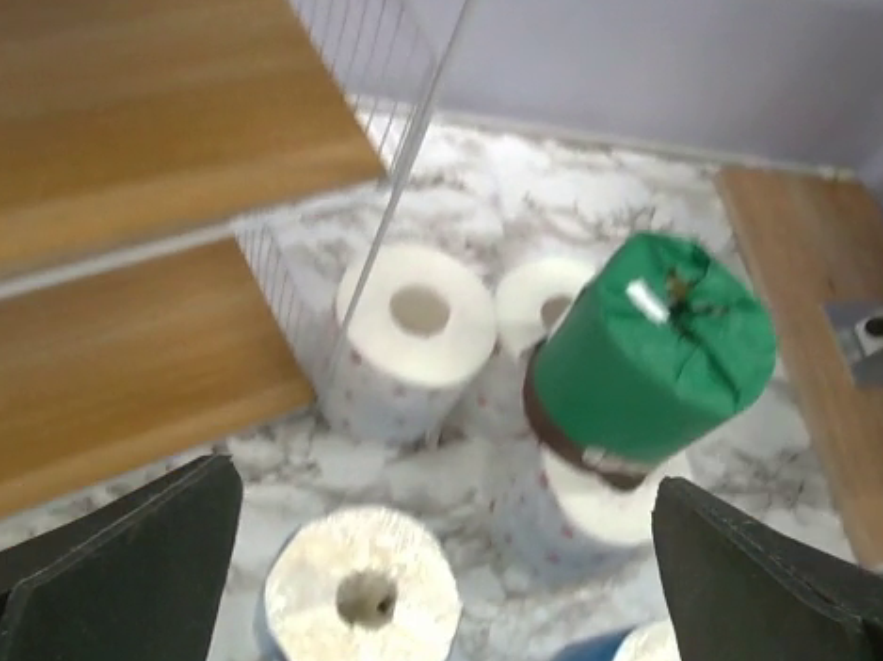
Q: Which way does the green-wrapped paper towel roll at (661,349) slide in the picture if it's pulled toward the white roll at (424,324), right or left?
A: Left
Q: Would sliding the green-wrapped paper towel roll at (661,349) leftward in the image start closing the horizontal gap to the white roll at (424,324)?
A: Yes
Q: Gust hitting the wooden board at (4,405) on its outward-facing side: would it move left or right in the photo?
A: Right
